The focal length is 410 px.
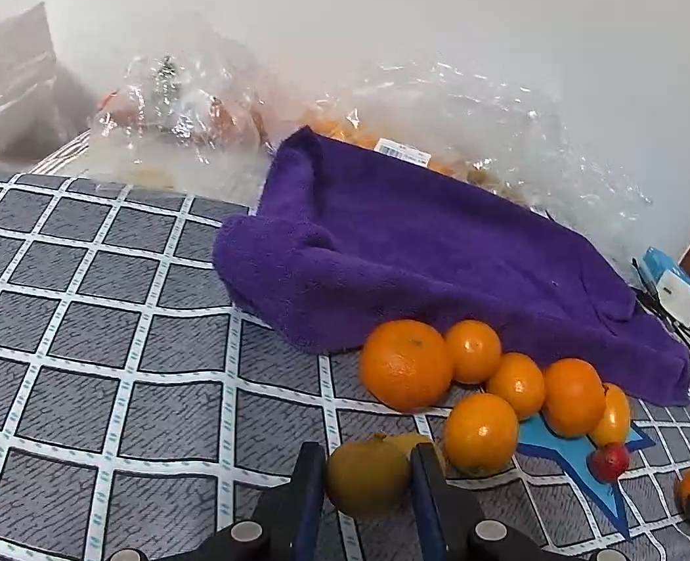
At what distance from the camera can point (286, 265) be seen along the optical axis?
6.30 inches

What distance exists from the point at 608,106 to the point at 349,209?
0.459 m

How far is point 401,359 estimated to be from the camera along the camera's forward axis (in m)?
0.159

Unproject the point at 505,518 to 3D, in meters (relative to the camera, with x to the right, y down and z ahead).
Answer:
(0.065, 0.094, 0.133)

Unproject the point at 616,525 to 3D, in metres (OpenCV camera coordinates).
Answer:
(0.137, 0.116, 0.140)

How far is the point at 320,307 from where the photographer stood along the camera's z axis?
170mm

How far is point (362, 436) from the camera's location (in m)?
0.152

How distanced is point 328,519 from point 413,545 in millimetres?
32

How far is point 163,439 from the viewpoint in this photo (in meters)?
0.122

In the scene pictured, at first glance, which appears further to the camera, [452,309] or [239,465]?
[452,309]

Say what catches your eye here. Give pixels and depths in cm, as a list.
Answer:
- purple towel [425, 244]: 30.2 cm
- red berry [609, 462]: 15.9 cm

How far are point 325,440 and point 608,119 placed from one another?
23.57 inches

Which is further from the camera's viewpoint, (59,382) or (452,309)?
(452,309)

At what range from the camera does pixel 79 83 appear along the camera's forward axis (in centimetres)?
42.5

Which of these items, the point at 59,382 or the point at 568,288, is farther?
the point at 568,288

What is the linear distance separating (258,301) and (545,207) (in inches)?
15.33

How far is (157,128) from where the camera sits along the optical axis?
27.6cm

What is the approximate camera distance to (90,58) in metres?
0.408
